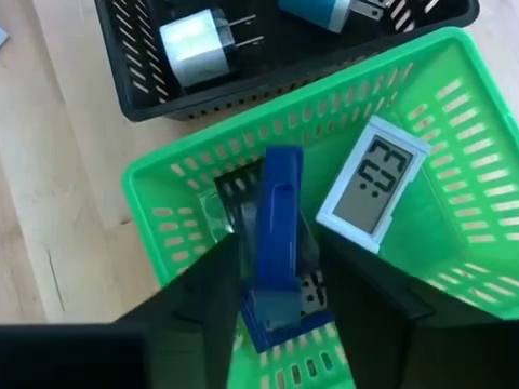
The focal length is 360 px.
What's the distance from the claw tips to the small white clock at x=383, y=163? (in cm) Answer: roughly 9.3 centimeters
